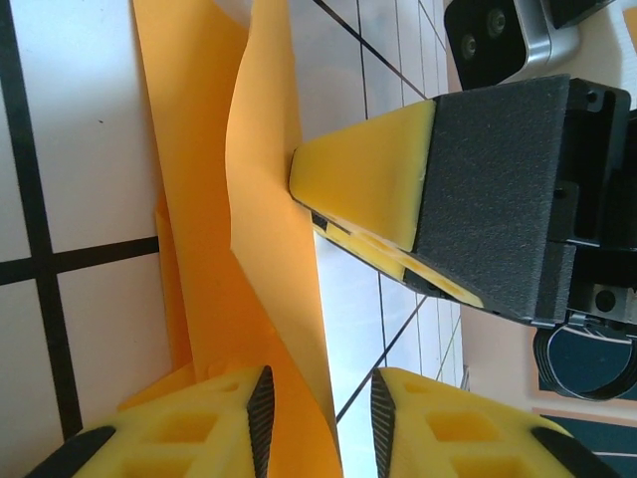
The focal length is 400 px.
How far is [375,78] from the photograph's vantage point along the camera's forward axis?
0.265 metres

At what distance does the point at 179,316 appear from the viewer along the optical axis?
0.104 metres

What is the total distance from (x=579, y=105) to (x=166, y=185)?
0.107 metres

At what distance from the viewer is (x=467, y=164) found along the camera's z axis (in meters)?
0.089

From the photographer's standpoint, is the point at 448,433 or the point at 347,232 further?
the point at 347,232

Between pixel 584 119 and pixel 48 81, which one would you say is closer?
pixel 48 81

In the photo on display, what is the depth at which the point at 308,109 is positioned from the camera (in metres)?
0.174

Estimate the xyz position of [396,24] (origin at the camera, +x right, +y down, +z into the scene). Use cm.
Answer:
(6.5, -17.7, 31.9)

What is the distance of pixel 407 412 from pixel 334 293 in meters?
0.126

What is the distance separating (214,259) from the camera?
114 mm

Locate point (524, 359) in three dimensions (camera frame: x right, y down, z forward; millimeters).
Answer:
(347, 198, 653)

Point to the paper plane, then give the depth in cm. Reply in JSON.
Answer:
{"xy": [200, 199], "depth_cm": 11.0}

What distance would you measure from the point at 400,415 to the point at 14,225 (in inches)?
3.00

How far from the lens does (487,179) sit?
8.9 cm

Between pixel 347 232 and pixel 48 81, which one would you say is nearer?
pixel 48 81

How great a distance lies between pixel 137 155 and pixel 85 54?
2.3 cm

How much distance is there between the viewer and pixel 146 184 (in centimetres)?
9.6

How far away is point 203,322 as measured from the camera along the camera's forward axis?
10.9 cm
